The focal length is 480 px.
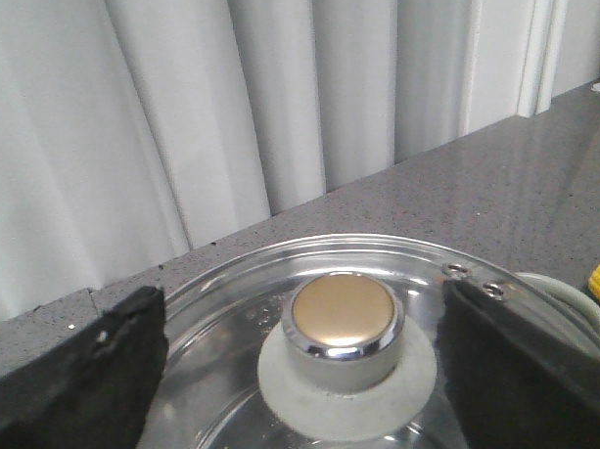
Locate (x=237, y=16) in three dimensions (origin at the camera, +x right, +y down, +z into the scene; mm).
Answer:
(-67, -222, 508)

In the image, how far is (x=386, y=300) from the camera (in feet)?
0.616

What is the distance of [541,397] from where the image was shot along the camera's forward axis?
7.5 centimetres

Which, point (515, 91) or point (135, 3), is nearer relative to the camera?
point (135, 3)

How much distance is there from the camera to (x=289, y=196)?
63.1 cm

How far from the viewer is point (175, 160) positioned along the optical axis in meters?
0.507

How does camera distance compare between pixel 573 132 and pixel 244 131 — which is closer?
pixel 244 131

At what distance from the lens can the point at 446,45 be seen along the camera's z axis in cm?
64.6

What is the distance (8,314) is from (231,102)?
1.005ft

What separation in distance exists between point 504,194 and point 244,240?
0.320m

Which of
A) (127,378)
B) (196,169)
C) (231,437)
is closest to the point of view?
(127,378)

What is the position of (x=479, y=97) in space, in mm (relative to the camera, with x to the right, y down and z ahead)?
(267, -190, 715)

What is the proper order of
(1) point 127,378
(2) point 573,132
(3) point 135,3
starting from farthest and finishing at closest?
(2) point 573,132 → (3) point 135,3 → (1) point 127,378

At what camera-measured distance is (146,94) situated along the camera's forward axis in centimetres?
46.5

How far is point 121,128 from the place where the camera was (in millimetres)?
447

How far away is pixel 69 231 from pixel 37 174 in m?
0.065

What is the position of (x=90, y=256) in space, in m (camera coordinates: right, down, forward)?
(-0.212, 0.032, 0.494)

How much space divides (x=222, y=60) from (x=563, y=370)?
466 mm

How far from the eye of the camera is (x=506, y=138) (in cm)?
71.0

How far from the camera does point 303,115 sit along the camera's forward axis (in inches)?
22.42

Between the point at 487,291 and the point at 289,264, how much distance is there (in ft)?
0.373

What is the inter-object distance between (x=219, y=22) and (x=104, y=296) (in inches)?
11.57

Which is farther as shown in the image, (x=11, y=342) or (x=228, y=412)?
(x=11, y=342)
